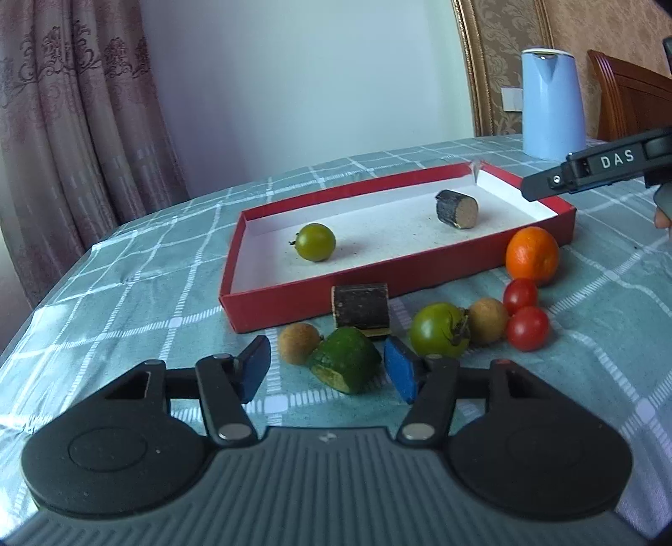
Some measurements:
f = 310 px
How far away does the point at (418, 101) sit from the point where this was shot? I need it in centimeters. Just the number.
104.6
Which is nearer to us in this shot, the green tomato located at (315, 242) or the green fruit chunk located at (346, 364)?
green fruit chunk
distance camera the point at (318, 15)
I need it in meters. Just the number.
0.903
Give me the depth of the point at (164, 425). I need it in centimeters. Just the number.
5.7
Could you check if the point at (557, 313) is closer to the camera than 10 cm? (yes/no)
No.
